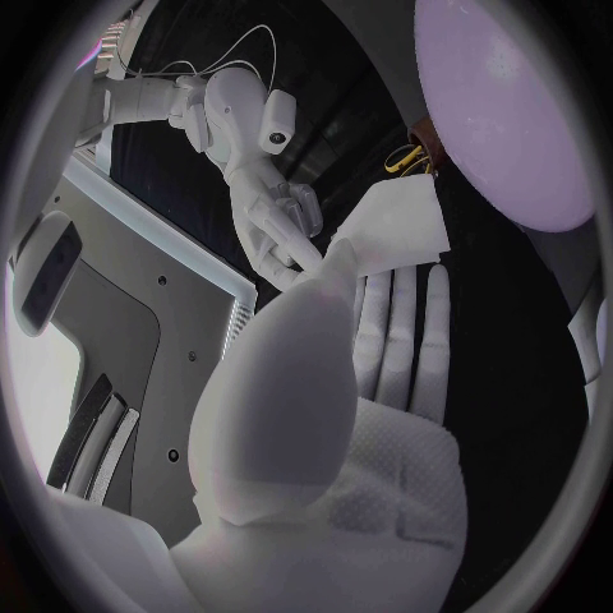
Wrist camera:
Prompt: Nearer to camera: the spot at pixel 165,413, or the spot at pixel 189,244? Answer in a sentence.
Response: The spot at pixel 165,413 is the nearer one.

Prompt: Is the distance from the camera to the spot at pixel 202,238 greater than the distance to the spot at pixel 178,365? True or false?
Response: true

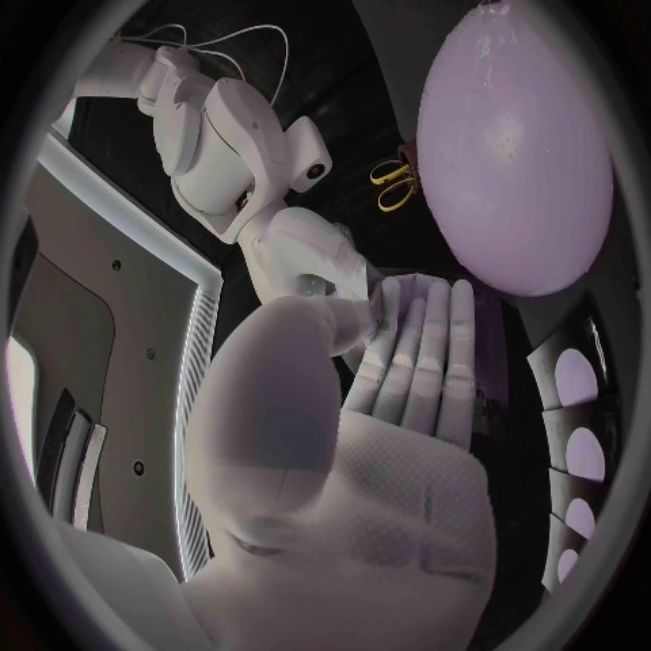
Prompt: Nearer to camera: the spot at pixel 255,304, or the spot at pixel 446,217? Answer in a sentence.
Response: The spot at pixel 446,217 is the nearer one.

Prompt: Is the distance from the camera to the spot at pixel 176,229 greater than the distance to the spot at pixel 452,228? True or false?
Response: true

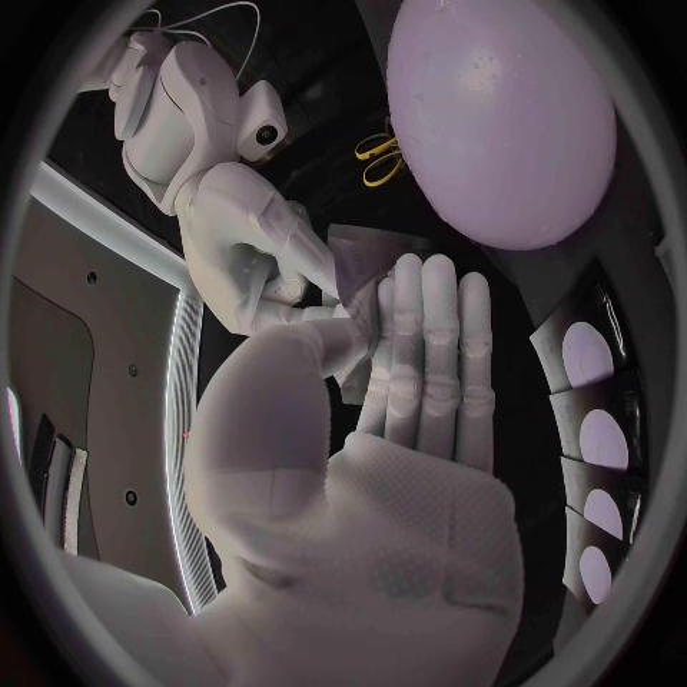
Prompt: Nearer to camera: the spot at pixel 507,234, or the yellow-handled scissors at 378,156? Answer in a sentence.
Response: The spot at pixel 507,234 is the nearer one.

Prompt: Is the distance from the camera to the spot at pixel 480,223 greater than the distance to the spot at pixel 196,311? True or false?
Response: false

